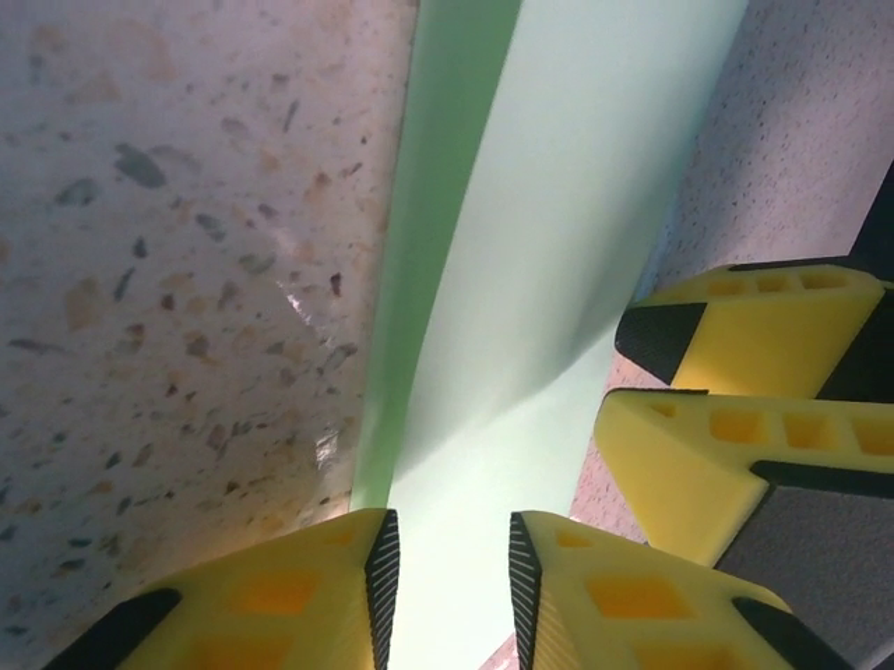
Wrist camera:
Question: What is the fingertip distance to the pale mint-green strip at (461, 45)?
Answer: 7.7cm

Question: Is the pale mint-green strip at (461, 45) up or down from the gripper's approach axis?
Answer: up

